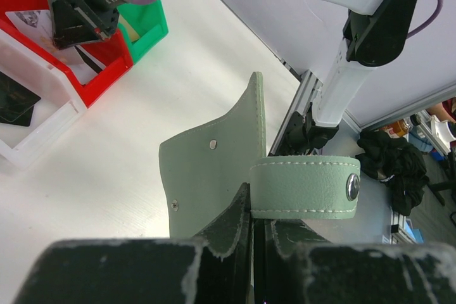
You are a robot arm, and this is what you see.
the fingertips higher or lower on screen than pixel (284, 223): higher
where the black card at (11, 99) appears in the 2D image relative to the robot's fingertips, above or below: above
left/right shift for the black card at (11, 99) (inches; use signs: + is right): -14
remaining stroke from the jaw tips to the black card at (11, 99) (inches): 9
